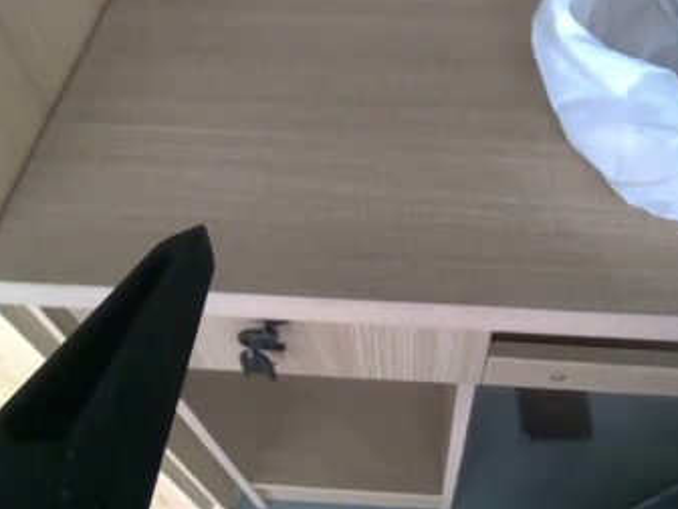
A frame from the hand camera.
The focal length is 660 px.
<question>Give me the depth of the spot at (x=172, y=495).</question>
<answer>33.6in.</answer>
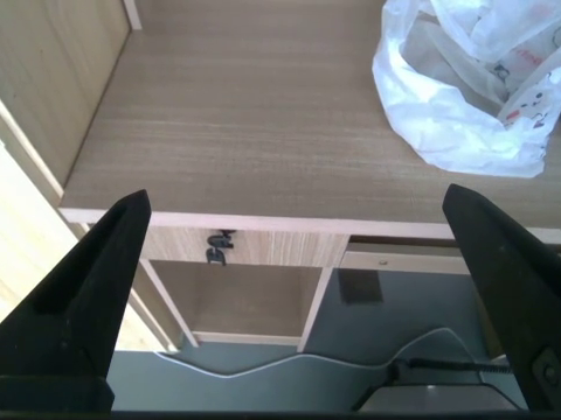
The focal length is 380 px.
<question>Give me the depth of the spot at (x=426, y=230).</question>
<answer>16.0in.</answer>
